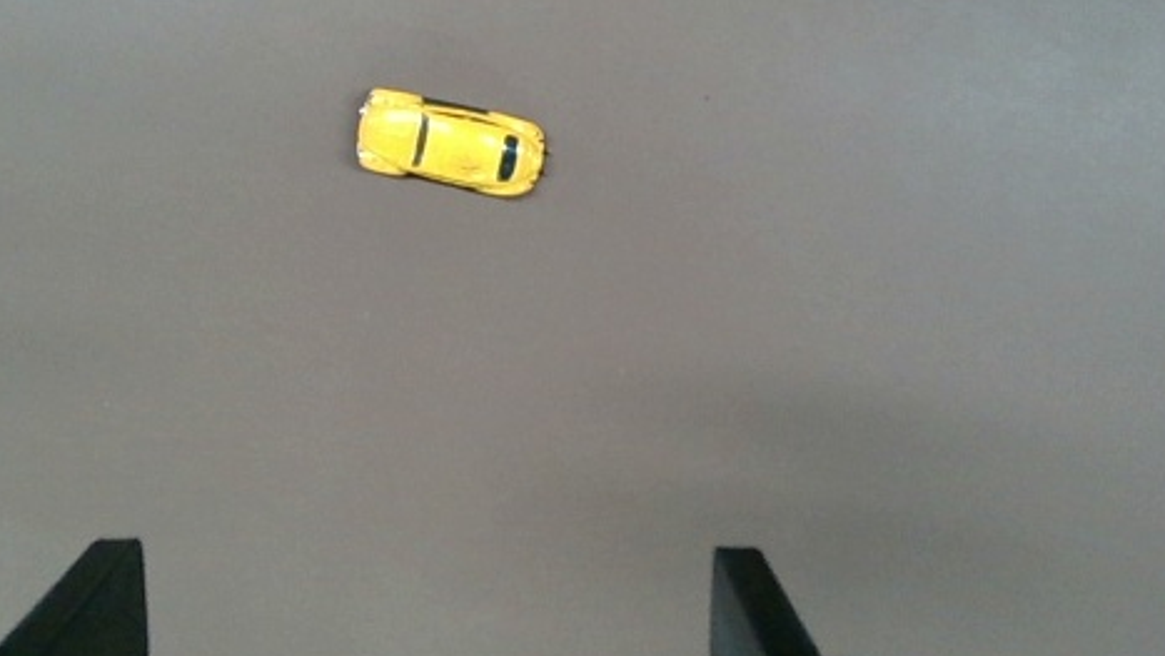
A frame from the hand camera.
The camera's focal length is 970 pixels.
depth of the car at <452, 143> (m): 0.535
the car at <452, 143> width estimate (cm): 4.3
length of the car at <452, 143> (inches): 4.2
